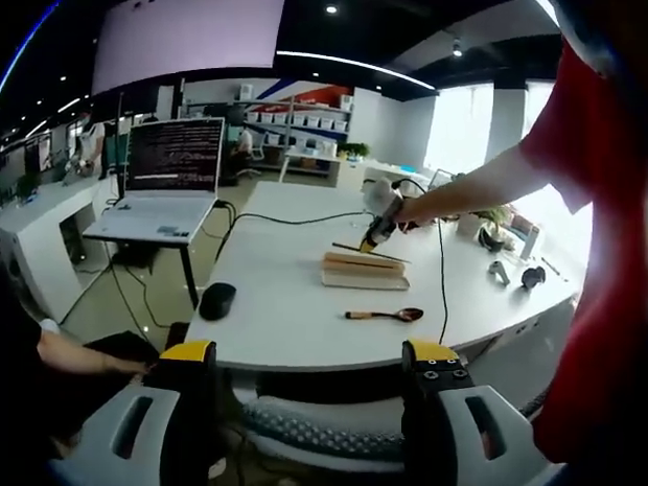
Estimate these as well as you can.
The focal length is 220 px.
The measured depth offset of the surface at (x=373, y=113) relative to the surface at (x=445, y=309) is 14 ft.
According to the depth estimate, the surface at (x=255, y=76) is 12 ft from the camera.
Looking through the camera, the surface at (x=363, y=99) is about 15 ft away.
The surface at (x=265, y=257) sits 2 ft from the camera.
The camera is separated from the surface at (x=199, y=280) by 5 ft.
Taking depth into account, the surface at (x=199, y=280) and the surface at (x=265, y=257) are 4 ft apart.
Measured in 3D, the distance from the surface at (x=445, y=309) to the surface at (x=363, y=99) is 18 ft.
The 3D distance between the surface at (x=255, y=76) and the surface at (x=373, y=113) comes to 10 ft.
